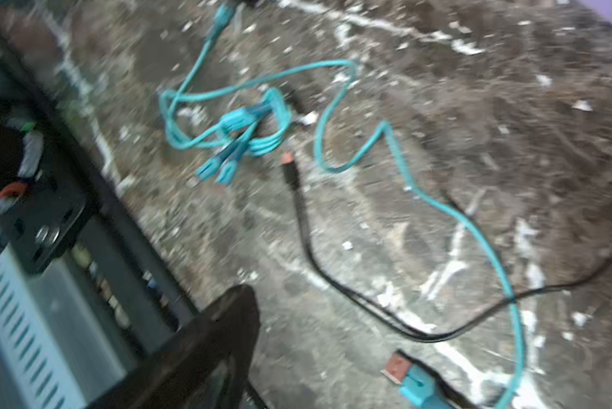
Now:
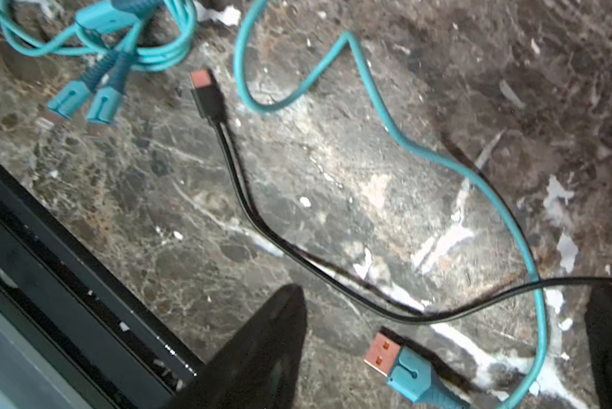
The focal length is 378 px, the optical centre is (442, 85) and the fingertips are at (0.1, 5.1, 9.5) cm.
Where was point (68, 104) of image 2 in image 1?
[206, 172]
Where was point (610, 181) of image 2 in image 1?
[561, 221]
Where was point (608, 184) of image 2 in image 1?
[560, 223]
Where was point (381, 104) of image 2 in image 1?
[404, 170]
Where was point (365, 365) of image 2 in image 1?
[383, 385]
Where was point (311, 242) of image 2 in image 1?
[349, 277]
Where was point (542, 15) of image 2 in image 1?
[507, 109]
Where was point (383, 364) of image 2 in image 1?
[397, 376]
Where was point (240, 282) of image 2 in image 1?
[293, 313]
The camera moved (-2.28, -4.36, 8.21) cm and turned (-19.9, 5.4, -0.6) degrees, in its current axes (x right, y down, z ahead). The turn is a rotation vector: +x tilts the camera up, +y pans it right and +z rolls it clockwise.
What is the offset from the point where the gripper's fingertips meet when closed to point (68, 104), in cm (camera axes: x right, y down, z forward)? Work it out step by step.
Match in image 1: (206, 172)
Lens distortion: small
Corrected for the turn = (206, 172) rotated by (19.9, -5.4, 0.6) degrees = (158, 37)
Shift in x = 158 - 68 = 90 px
Pixels from centre = 158 - 442 = -284 px
Depth = (focal length * move right - pixels from centre * move ahead) / shift = (378 * (-2.28) - (-284) * 8.21) / 90 = (-861.84 - (-2331.64)) / 90 = 1469.8 / 90 = 16.3 cm
Right of the camera = (x - centre x) * depth / focal length = (68 - 442) * 16.3 / 378 = -16.1 cm
Down from the camera = (y - centre y) * depth / focal length = (104 - 85) * 16.3 / 378 = 0.8 cm
Offset = (right, down, depth) - fingertips = (-16.1, 0.8, 16.3) - (0.1, 5.1, 9.5) = (-16.2, -4.3, 6.8) cm
Between the fingers? no
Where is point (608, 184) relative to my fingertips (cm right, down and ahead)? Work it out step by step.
Match in image 1: (560, 223)
Lens distortion: small
Corrected for the turn = (560, 223) rotated by (19.9, -5.4, 0.6) degrees = (515, 85)
Shift in y = 85 - 184 = -99 px
Pixels from centre = 85 - 85 = 0 px
Depth = (focal length * move down - pixels from centre * move ahead) / shift = (378 * (-4.36) - 0 * 8.21) / (-99) = (-1648.08 - 0) / (-99) = -1648.08 / (-99) = 16.6 cm
Right of the camera ~ 7.3 cm
Down from the camera ~ 4.0 cm
Offset = (right, down, depth) - fingertips = (7.3, 4.0, 16.6) - (0.1, 5.1, 9.5) = (7.2, -1.1, 7.1) cm
Between the fingers? no
